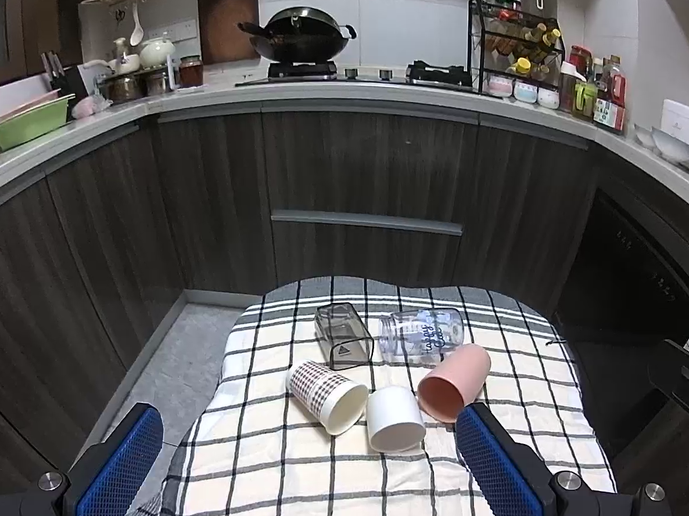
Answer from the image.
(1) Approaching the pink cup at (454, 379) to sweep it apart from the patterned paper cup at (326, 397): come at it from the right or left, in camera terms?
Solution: left
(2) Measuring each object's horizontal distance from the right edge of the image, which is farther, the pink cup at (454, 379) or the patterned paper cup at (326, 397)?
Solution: the patterned paper cup
